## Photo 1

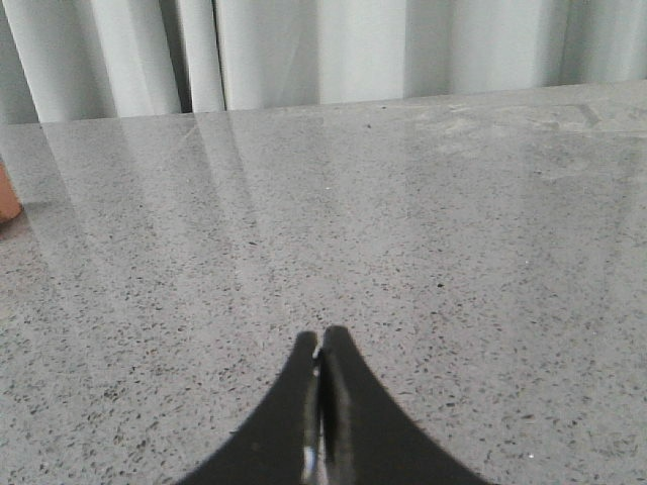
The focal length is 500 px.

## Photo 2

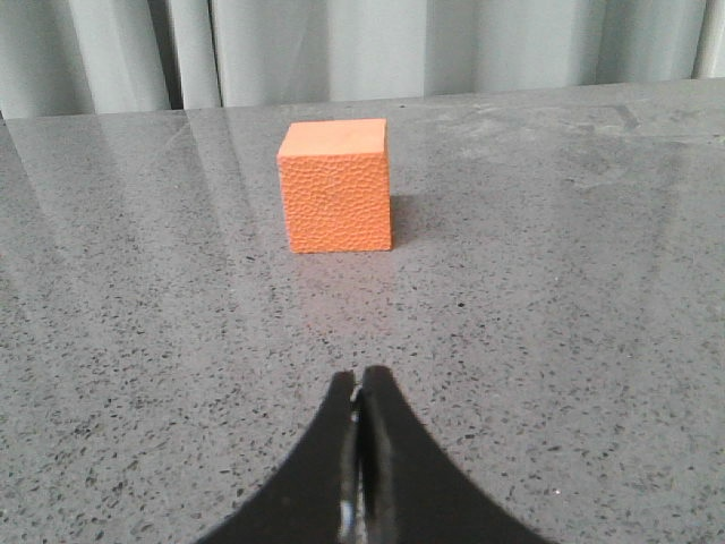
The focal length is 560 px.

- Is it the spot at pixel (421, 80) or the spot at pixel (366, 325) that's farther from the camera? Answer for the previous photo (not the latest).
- The spot at pixel (421, 80)
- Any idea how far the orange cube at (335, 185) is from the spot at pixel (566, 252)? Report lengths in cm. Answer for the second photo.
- 13.1 centimeters
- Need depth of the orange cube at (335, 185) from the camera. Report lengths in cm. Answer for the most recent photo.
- 30.1 centimeters
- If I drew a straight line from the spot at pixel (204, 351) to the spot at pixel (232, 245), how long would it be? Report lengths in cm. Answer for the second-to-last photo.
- 10.2 centimeters
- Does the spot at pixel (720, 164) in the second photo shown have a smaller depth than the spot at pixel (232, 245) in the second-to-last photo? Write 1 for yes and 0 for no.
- 0
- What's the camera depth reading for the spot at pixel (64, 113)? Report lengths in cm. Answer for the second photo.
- 67.2 centimeters
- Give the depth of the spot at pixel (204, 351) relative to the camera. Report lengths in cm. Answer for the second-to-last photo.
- 23.9 centimeters
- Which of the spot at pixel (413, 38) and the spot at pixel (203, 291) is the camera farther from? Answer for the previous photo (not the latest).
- The spot at pixel (413, 38)
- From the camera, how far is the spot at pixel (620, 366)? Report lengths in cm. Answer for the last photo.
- 22.5 centimeters
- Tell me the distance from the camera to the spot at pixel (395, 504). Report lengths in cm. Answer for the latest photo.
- 6.8 centimeters
